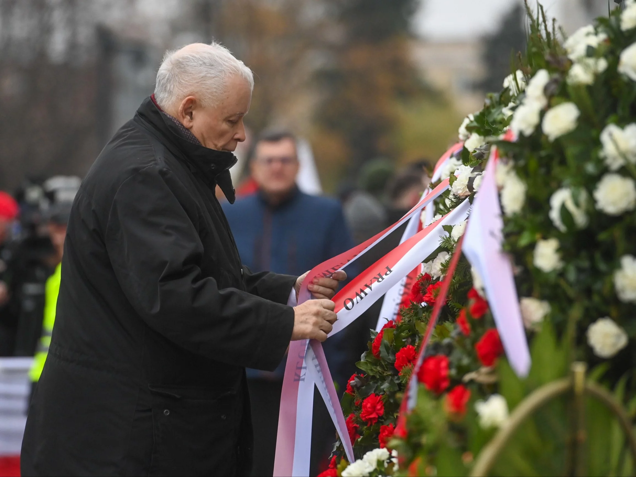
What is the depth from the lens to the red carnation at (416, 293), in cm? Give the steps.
Opposite edges: (416, 281), (416, 303)
True size parallel to the image plane: about 8.0 cm
Size in pixels = 303 - 281 = 22 px
Focal length: about 1660 px
Depth = focal length * true size / size in pixels = 1660 * 8.0 / 22 = 603.6 cm
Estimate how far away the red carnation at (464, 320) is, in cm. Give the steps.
Opposite edges: (460, 310), (468, 335)
True size parallel to the image plane: about 6.9 cm
Size in pixels = sqrt((468 - 460)^2 + (335 - 310)^2) = 26 px
Depth = focal length * true size / size in pixels = 1660 * 6.9 / 26 = 440.5 cm
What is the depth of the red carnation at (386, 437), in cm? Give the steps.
Opposite edges: (388, 423), (383, 447)
True size parallel to the image plane: about 7.6 cm
Size in pixels = sqrt((388 - 383)^2 + (447 - 423)^2) = 25 px
Depth = focal length * true size / size in pixels = 1660 * 7.6 / 25 = 504.6 cm
